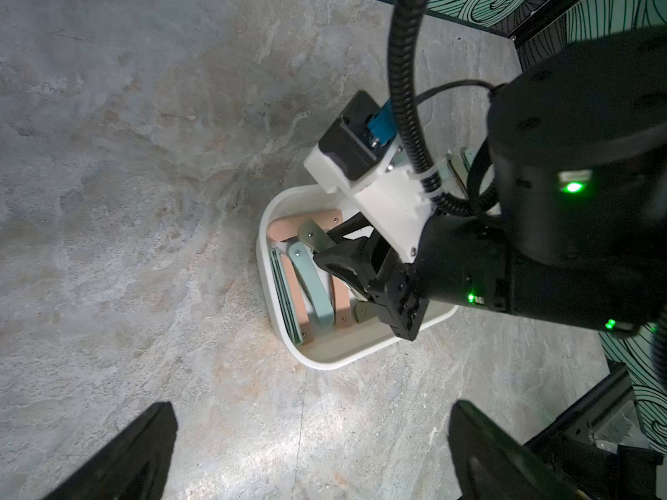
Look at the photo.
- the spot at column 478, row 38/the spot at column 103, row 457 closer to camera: The spot at column 103, row 457
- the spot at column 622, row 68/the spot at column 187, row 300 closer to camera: The spot at column 622, row 68
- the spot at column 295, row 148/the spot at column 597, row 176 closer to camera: The spot at column 597, row 176
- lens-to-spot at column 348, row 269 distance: 254 millimeters
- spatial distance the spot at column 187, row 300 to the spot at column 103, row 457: 213 millimeters
